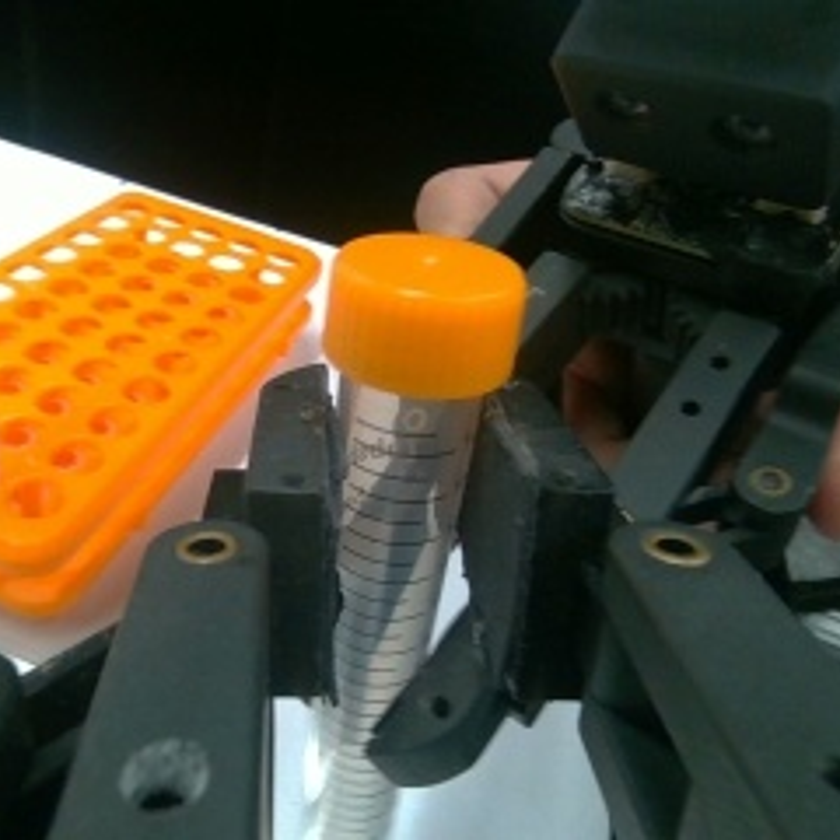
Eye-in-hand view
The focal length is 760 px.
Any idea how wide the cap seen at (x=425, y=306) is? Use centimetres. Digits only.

2.1

